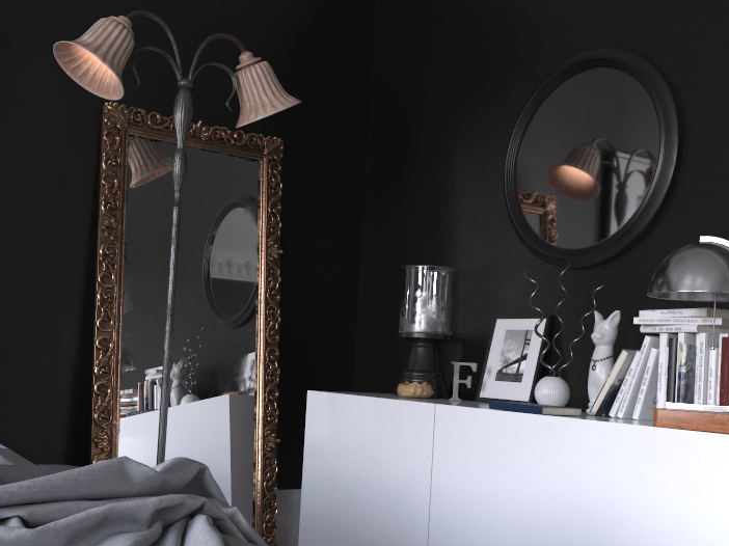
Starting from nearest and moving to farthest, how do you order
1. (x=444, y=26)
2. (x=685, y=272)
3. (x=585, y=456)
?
1. (x=685, y=272)
2. (x=585, y=456)
3. (x=444, y=26)

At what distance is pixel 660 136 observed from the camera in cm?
366

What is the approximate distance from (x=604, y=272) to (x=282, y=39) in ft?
7.27

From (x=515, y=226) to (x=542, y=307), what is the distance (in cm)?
40

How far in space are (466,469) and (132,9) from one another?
2.73 m

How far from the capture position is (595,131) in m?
3.94

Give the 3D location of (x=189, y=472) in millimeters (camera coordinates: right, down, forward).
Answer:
(-412, 471, 2131)

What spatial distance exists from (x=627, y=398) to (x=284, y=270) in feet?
7.23

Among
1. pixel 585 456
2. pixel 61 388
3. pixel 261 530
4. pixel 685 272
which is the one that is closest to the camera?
pixel 685 272

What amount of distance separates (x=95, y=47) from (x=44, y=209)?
3.11 ft

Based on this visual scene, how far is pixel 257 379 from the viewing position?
15.2ft

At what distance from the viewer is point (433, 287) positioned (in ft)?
14.3

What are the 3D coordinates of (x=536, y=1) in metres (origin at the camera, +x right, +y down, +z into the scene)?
(0.78, -1.24, 4.35)

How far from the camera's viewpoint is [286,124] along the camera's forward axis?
4.99 metres

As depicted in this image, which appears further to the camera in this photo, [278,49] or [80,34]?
[278,49]

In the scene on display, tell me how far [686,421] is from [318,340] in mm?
2591

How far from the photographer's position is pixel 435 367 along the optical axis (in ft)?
14.3

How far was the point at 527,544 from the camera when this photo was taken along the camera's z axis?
10.4 feet

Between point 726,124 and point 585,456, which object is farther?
point 726,124

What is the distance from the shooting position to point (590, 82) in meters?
4.00

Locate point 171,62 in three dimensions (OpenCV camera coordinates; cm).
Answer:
(-81, -88, 389)

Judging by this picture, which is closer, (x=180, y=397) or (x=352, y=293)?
(x=180, y=397)

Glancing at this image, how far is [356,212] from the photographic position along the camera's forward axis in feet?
17.2
